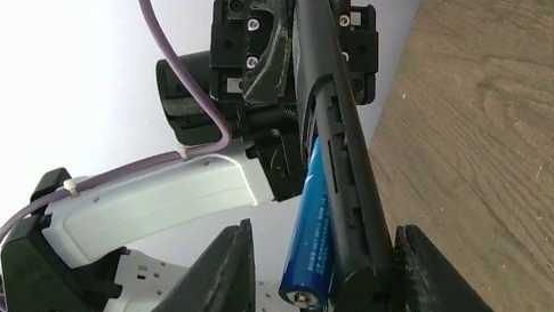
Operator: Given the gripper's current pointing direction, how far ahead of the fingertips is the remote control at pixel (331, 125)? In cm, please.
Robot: approximately 1.9 cm
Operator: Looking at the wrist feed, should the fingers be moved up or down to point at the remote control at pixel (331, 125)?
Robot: up
